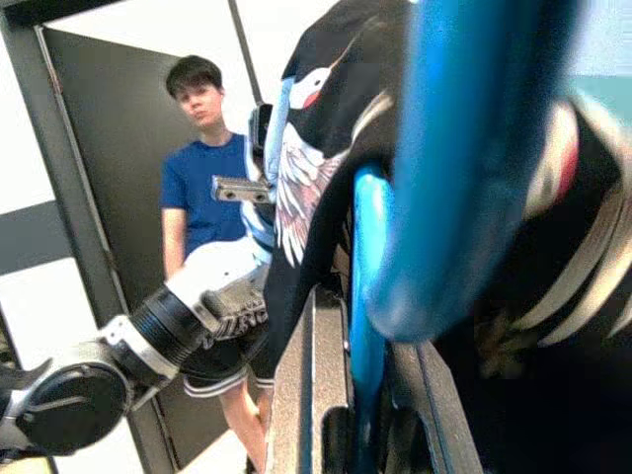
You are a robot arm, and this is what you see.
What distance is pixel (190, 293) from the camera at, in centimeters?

About 32.4 cm from the camera.

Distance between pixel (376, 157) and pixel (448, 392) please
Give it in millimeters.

Looks like 50 mm.

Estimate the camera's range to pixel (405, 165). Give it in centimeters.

Its depth is about 4.9 cm.

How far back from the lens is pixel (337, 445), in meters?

Depth: 0.063 m.

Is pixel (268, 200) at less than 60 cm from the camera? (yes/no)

Yes

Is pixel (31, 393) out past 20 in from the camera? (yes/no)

No

